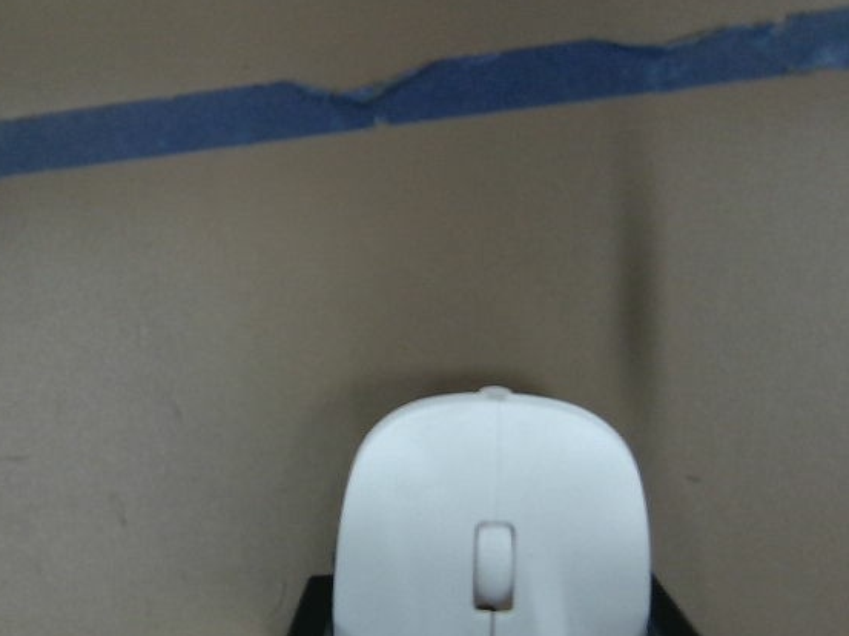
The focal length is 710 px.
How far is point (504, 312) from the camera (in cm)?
13.8
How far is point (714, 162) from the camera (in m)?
0.129
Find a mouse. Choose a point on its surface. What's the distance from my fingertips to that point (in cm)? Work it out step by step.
Where the fingertips would meet: at (477, 607), depth ≈ 16.0 cm
Mouse: at (493, 504), depth ≈ 12.9 cm
Forward = object depth − fingertip depth = 12.9 − 16.0 = -3.1 cm
Right of the fingertips ≈ 0.1 cm
Down from the fingertips ≈ -3.0 cm
Total distance = √(forward² + right² + down²) = √((-3.1)² + 0.1² + (-3.0)²) = 4.3 cm
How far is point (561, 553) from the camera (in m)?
0.129
